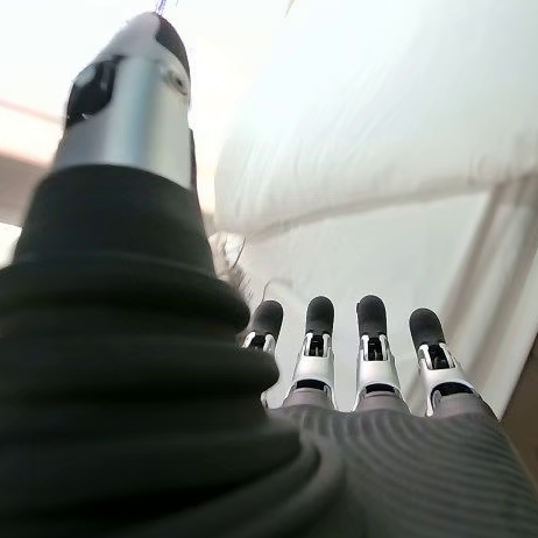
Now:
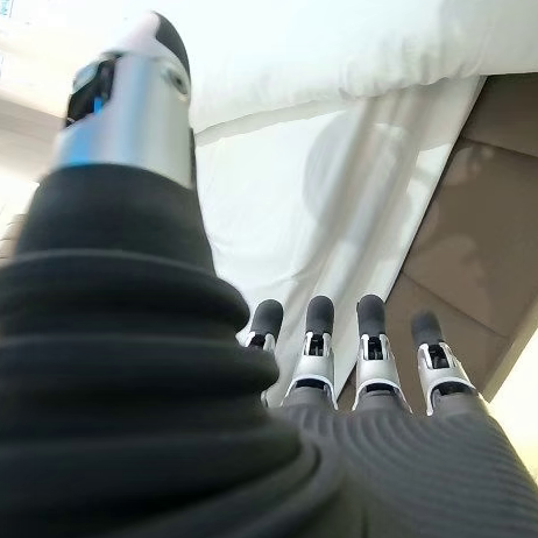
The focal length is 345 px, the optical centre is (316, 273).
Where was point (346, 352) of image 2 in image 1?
hidden
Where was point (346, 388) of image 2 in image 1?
hidden
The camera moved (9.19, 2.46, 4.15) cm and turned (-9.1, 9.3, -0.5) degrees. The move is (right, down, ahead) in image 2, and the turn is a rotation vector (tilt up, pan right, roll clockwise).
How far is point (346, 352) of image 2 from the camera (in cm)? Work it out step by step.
Match in image 1: hidden, so can't triangulate
Depth by eye: about 55.3 cm
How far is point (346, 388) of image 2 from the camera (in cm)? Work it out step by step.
Match in image 1: hidden, so can't triangulate
Depth by eye: about 57.6 cm
